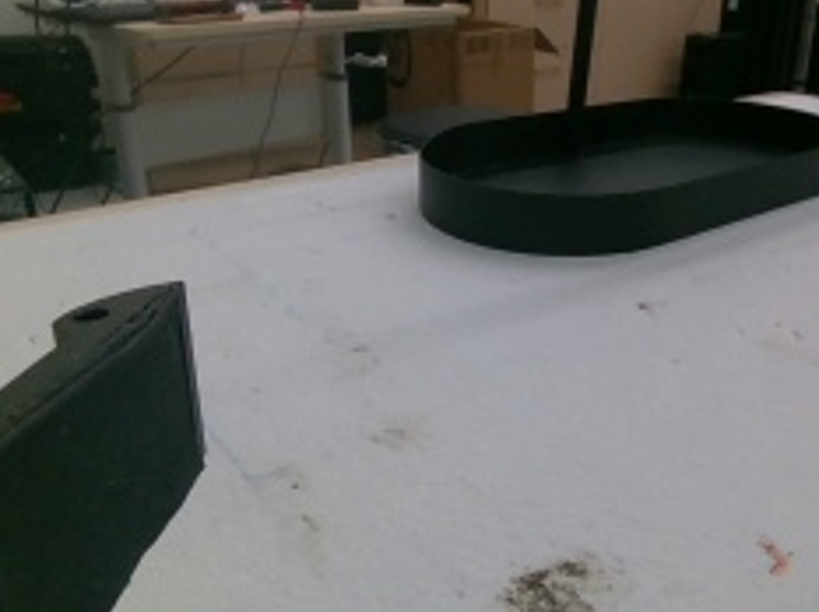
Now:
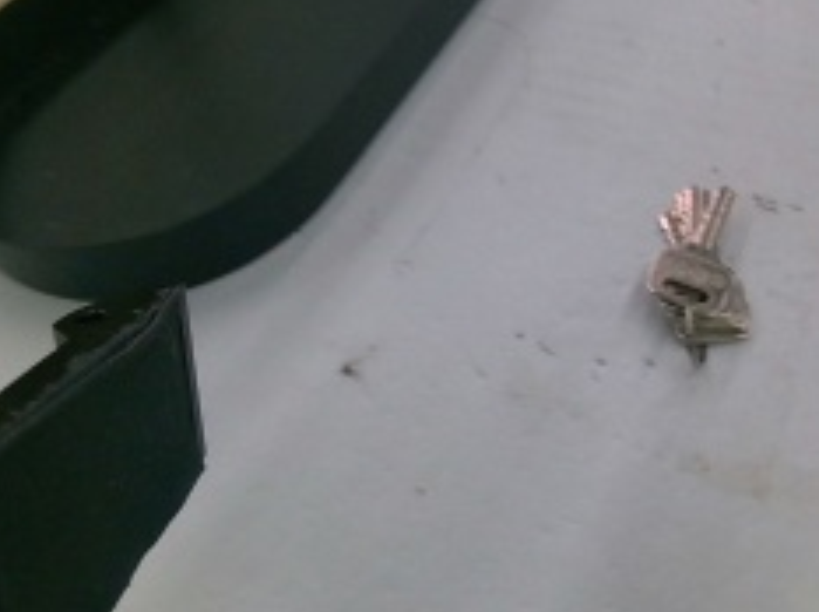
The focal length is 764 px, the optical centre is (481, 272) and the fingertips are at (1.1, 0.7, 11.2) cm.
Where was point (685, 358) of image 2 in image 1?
out of view
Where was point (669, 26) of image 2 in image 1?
out of view
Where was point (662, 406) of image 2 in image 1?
out of view
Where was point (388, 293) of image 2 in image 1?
[684, 286]
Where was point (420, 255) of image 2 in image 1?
[713, 278]
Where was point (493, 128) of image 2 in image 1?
[788, 247]
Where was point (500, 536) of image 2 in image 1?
[731, 391]
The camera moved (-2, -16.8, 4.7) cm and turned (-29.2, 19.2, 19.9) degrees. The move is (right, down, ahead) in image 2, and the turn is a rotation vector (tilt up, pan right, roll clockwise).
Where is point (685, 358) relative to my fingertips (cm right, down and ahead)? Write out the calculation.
In image 1: out of view, so can't triangulate
Estimated depth: about 22.0 cm
Right of the camera = (x - centre x) * depth / focal length = (685 - 481) * 22.0 / 764 = 5.9 cm
Down from the camera = (y - centre y) * depth / focal length = (358 - 272) * 22.0 / 764 = 2.5 cm
Offset = (right, down, depth) - fingertips = (5.9, 2.5, 22.0) - (1.1, 0.7, 11.2) = (4.8, 1.8, 10.8) cm
Is that point where the fingertips would close? no
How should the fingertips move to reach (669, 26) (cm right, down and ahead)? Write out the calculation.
In image 1: out of view, so can't triangulate
Estimated depth: about 31.5 cm
Right of the camera = (x - centre x) * depth / focal length = (669 - 481) * 31.5 / 764 = 7.8 cm
Down from the camera = (y - centre y) * depth / focal length = (26 - 272) * 31.5 / 764 = -10.1 cm
Offset = (right, down, depth) - fingertips = (7.8, -10.1, 31.5) - (1.1, 0.7, 11.2) = (6.7, -10.8, 20.3) cm
Is that point where the fingertips would close? no
